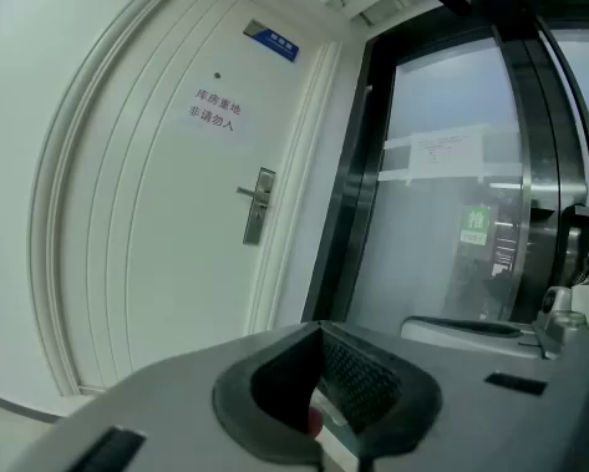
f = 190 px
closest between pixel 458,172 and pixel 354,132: pixel 458,172
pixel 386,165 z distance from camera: 0.862 metres
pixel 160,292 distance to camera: 0.642 metres
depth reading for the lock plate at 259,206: 0.804 metres
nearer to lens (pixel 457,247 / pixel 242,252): pixel 457,247
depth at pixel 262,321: 0.844 metres
